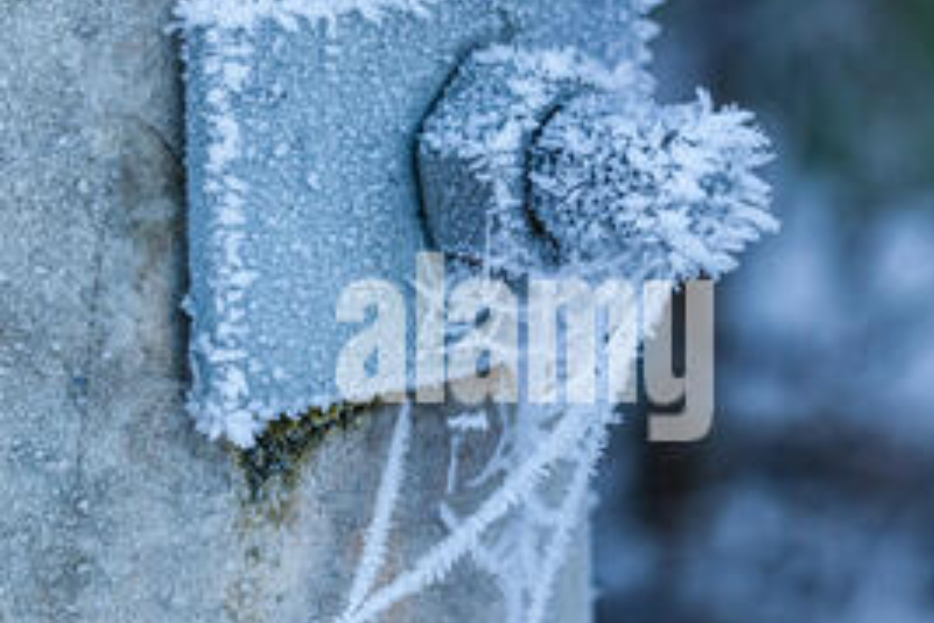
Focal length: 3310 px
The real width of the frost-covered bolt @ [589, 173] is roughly 3.2 cm.
